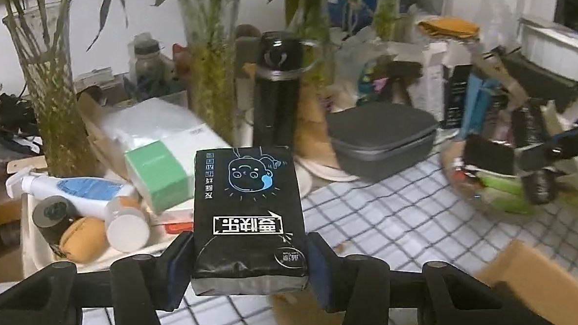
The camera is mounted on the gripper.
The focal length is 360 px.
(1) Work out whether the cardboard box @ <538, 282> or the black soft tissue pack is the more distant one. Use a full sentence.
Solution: Between the black soft tissue pack and the cardboard box @ <538, 282>, the one that lies farther from the camera is the cardboard box.
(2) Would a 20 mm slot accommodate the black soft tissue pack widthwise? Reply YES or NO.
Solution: NO.
